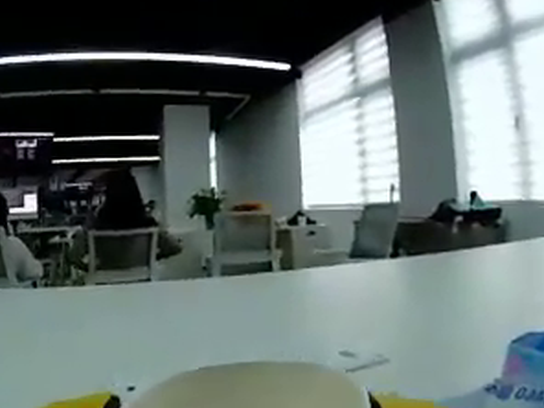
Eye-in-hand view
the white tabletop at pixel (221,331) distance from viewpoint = 0.50 metres
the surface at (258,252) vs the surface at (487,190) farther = the surface at (258,252)
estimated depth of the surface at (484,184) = 2.44 metres
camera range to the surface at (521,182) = 2.15 metres
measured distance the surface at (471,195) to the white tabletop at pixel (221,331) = 2.10 metres
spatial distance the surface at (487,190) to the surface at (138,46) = 3.71 metres
